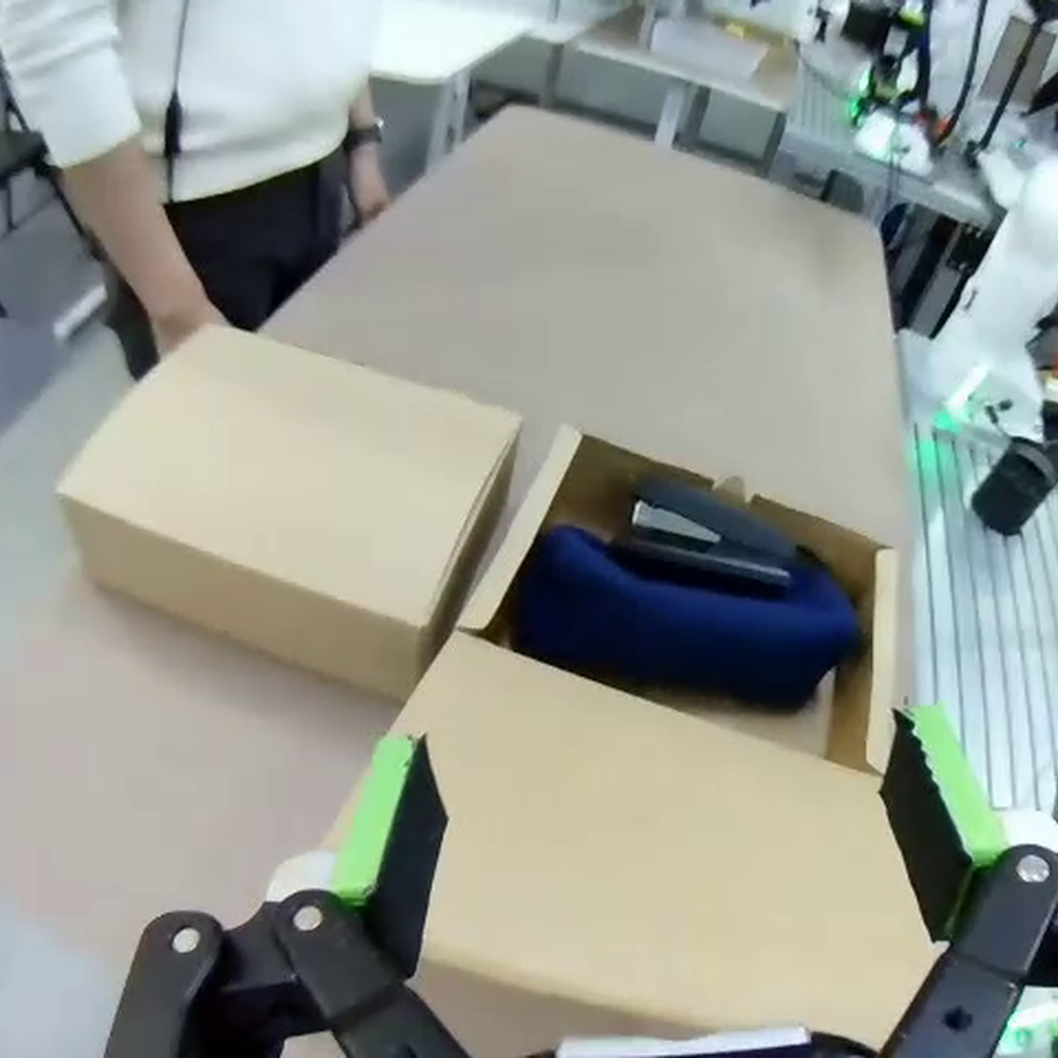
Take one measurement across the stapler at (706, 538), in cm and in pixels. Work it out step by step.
Physical span ≈ 11.0 cm
Edge pixels: (632, 521), (795, 559)
Span in the image = √((795 − 632)² + (559 − 521)²) = 167 px
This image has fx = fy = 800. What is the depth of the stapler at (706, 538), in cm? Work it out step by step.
Distance = focal length × physical span / span in the image = 800 × 11.0 / 167 = 52.7 cm
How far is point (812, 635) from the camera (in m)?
0.474
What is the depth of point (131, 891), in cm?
33.8
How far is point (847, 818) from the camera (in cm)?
36.0
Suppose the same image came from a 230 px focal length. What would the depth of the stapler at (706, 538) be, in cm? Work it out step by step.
Distance = focal length × physical span / span in the image = 230 × 11.0 / 167 = 15.1 cm
